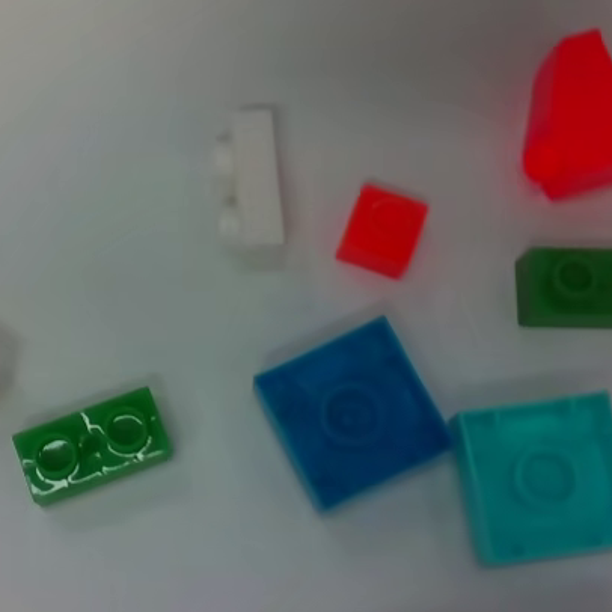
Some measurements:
After a left-right flip of the image, is the blue block at x=353, y=413 to the right or left of the green block at x=85, y=449?
(A) right (B) left

(B) left

In the camera image, which way does the gripper travel when it goes straight from the blue block at x=353, y=413 over to the green block at x=85, y=449: right or left?
(A) right (B) left

(B) left

